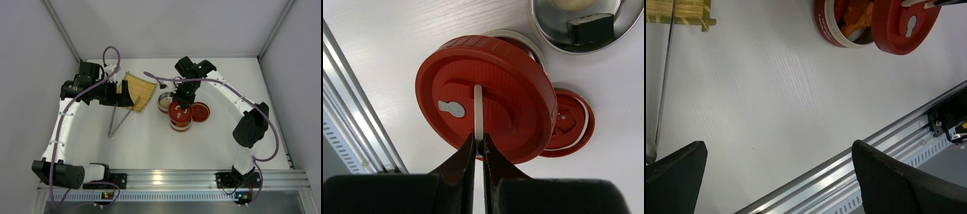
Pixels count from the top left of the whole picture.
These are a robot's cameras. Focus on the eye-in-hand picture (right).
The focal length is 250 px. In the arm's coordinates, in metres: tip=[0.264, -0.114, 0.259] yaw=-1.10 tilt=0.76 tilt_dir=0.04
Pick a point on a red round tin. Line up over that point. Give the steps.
Red round tin: pixel (831, 15)
Spot straight below the gripper: (717, 98)
Offset right in the image ≈ 0.159 m
Offset up in the image ≈ 0.116 m
Image right, in the arm's axes = (cos(yaw), sin(yaw)) = (cos(-1.10), sin(-1.10)) = (0.454, -0.891)
Image up, in the arm's axes = (-sin(yaw), cos(yaw)) = (0.891, 0.454)
Move = offset right × image right + offset up × image up = 0.159 × (0.454, -0.891) + 0.116 × (0.891, 0.454) = (0.176, -0.089) m
Goal = tip + move = (0.264, -0.114) + (0.176, -0.089) = (0.440, -0.203) m
Length of the move = √(0.176² + (-0.089)²) = 0.197 m
Already lined up (within 0.02 m)? 0.197 ≥ 0.02, so no
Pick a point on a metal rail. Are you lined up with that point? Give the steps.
Metal rail: pixel (837, 185)
Spot straight below the gripper: (717, 98)
Offset right in the image ≈ 0.224 m
Offset up in the image ≈ -0.187 m
Image right, in the arm's axes = (cos(yaw), sin(yaw)) = (cos(-1.10), sin(-1.10)) = (0.454, -0.891)
Image up, in the arm's axes = (-sin(yaw), cos(yaw)) = (0.891, 0.454)
Move = offset right × image right + offset up × image up = 0.224 × (0.454, -0.891) + (-0.187) × (0.891, 0.454) = (-0.065, -0.284) m
Goal = tip + move = (0.264, -0.114) + (-0.065, -0.284) = (0.199, -0.398) m
Length of the move = √((-0.065)² + (-0.284)²) = 0.291 m
Lined up (within 0.02 m)? 0.291 ≥ 0.02, so no
